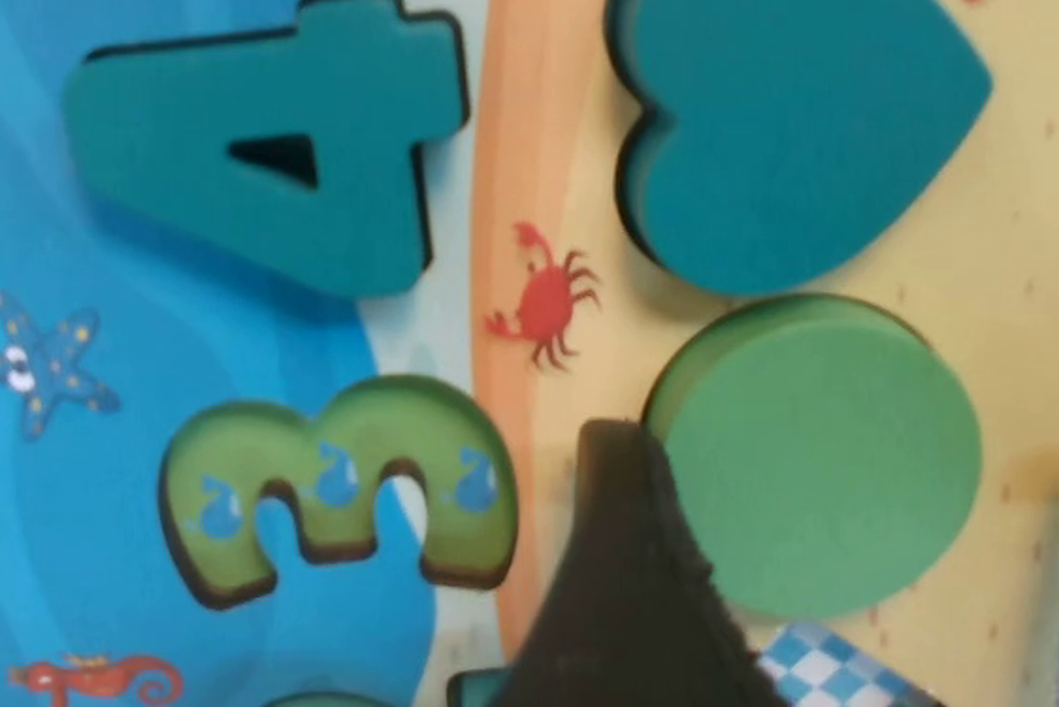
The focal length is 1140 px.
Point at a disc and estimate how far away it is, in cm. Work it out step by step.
Pixel: (814, 453)
Edge pixels: (758, 302), (890, 596)
Size in the image = sqrt((890 - 758)**2 + (596 - 302)**2) = 322 px
Real size ~ 3.4 cm
Depth = focal length * real size / size in the image = 1140 * 3.4 / 322 = 12.0 cm
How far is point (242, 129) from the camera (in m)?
0.106
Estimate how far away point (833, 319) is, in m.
0.113
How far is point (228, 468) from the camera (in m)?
0.126
